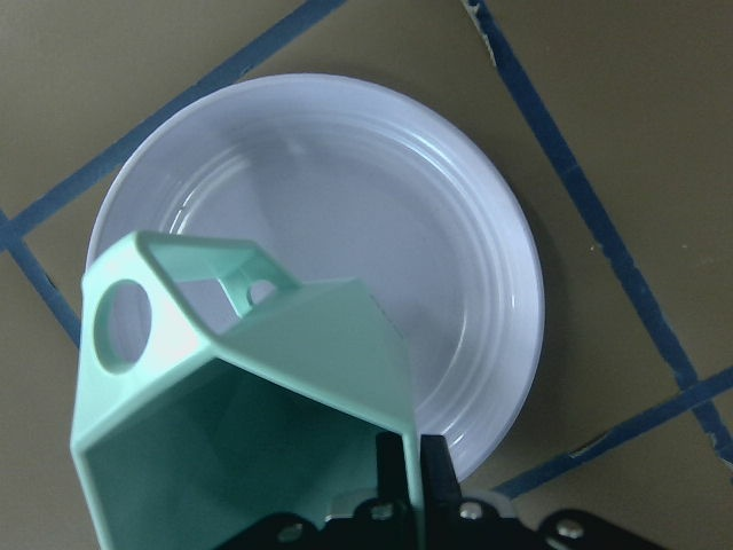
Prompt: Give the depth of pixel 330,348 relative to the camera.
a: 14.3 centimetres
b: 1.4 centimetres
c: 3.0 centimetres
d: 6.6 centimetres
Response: a

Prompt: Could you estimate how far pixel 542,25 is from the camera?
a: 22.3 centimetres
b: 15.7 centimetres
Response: a

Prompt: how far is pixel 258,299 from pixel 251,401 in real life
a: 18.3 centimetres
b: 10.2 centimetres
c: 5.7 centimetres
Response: c

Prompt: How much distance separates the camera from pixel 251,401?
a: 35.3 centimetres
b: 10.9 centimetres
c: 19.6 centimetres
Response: c

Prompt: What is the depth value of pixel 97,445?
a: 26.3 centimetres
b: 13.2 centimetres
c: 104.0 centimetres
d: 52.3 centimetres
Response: b

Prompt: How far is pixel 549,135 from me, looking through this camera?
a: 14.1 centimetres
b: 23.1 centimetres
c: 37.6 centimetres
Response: b

